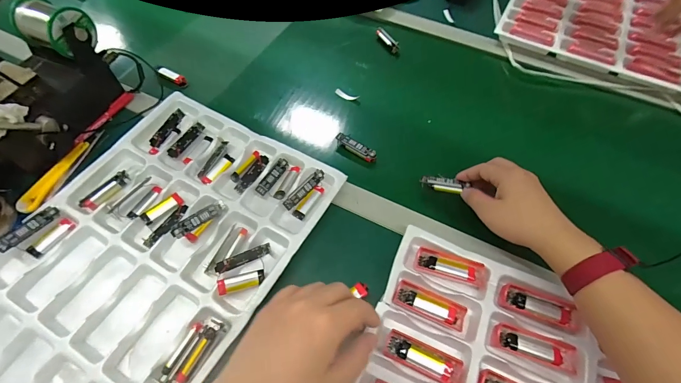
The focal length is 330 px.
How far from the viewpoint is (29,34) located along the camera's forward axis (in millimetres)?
472

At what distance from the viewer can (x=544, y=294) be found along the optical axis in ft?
1.282

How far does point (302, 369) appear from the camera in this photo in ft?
0.760

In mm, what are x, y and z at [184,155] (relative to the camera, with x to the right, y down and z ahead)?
(-232, -54, 493)

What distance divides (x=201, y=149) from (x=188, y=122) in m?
0.057

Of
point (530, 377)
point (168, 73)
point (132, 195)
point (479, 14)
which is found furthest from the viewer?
point (479, 14)

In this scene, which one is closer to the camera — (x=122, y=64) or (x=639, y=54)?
(x=122, y=64)

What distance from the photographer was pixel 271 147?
0.491 metres

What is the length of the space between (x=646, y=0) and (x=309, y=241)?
0.902 meters

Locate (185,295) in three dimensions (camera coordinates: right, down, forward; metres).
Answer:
(-0.182, 0.122, 0.388)

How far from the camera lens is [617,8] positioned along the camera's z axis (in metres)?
0.717

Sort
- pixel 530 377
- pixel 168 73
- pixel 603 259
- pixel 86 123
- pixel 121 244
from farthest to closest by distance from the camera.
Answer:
pixel 168 73
pixel 86 123
pixel 121 244
pixel 530 377
pixel 603 259

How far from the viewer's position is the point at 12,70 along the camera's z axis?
45.1 centimetres

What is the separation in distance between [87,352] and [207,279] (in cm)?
13.8

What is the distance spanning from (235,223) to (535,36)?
2.189ft

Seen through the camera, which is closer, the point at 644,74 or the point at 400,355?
the point at 400,355

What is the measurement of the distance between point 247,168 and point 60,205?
24.1 centimetres

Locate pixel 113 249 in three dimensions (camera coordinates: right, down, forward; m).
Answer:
(-0.283, 0.072, 0.411)

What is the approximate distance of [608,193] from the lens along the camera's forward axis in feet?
2.529

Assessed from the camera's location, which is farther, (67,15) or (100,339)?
(67,15)

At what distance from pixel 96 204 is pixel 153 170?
3.22 inches

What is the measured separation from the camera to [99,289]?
39.9cm

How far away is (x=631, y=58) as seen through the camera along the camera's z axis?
0.629m
